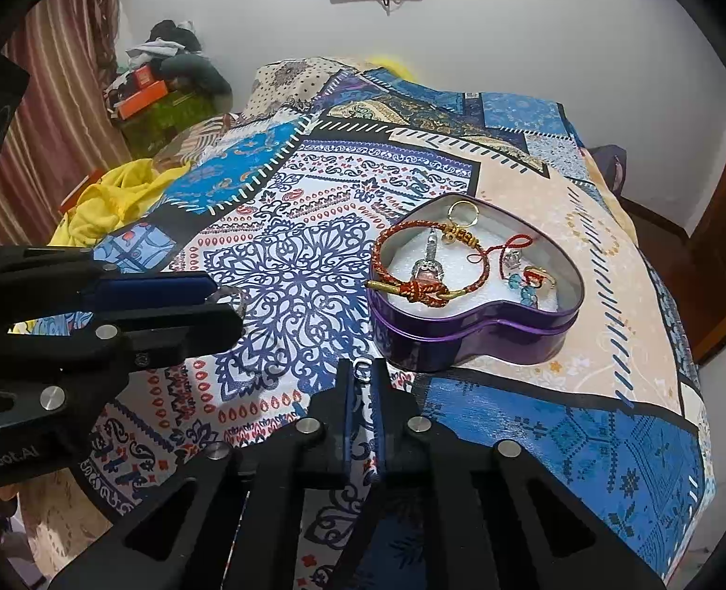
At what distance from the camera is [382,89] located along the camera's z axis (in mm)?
504

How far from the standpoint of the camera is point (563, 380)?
106mm

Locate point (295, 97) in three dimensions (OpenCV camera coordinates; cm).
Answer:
(-11.8, -35.6, 42.5)

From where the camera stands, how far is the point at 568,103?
852 mm

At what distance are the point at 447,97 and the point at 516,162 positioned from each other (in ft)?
1.749

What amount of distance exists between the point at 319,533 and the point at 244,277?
13.6cm

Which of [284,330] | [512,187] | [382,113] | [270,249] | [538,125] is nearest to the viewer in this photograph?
[284,330]

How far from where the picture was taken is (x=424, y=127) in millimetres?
249

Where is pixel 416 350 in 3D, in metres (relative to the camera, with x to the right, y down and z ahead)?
(0.021, 0.021, 0.110)

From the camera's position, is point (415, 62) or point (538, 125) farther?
point (415, 62)

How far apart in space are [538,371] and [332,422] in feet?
0.307

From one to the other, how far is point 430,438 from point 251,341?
0.095m

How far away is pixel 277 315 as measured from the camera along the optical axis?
0.142 metres

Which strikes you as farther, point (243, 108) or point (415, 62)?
point (243, 108)

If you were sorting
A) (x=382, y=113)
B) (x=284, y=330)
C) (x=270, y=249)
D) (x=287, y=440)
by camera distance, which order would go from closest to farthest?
(x=287, y=440) → (x=284, y=330) → (x=270, y=249) → (x=382, y=113)

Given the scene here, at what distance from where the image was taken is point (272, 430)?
0.350ft

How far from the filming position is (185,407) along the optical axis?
0.344 feet

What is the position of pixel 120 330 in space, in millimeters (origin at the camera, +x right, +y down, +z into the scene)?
(-68, 10, 60)

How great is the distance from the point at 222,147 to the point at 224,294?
0.514 m

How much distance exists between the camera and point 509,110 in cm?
48.1

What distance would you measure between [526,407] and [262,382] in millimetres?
114

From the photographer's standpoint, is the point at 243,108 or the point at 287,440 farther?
the point at 243,108

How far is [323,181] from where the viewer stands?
22.3 cm
